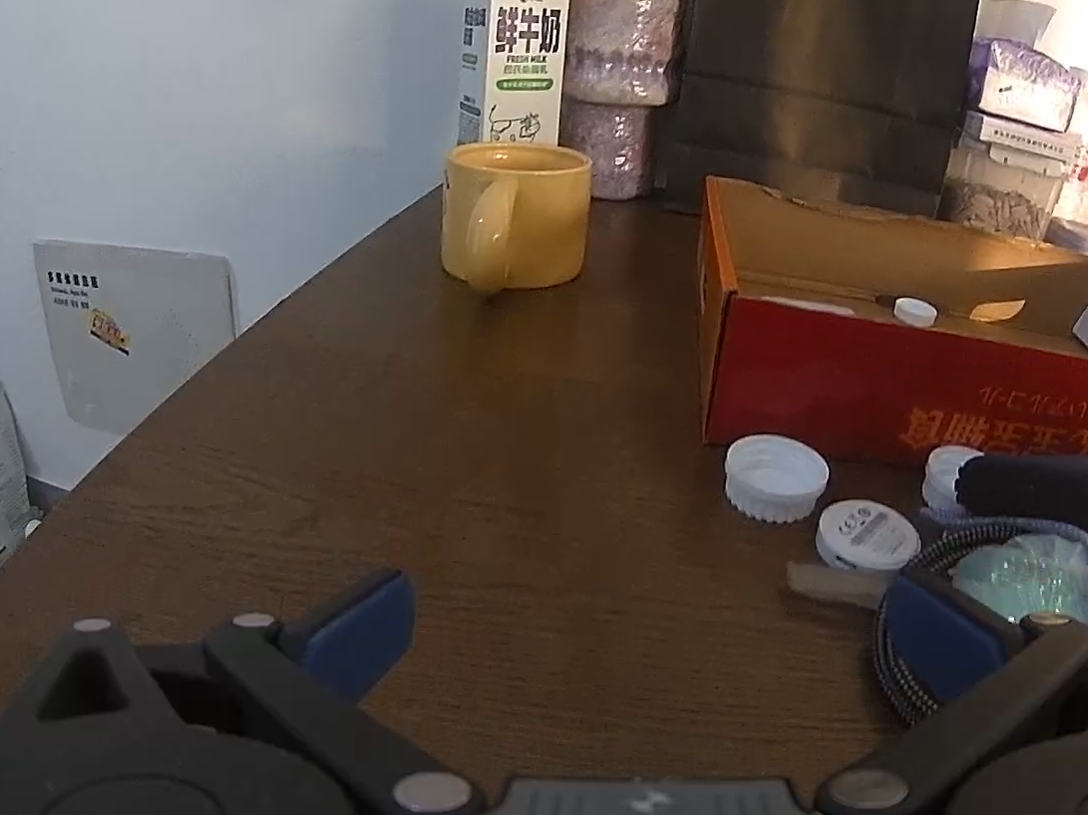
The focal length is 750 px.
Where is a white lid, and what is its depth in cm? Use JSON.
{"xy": [859, 534], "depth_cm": 26.8}
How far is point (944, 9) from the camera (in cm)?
56.5
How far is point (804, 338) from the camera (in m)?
0.296
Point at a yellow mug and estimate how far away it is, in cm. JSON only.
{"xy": [516, 205], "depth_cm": 42.5}
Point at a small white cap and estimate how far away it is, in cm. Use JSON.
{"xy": [776, 480], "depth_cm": 28.2}
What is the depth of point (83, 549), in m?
0.210
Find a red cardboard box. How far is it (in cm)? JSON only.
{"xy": [1047, 354], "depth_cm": 29.3}
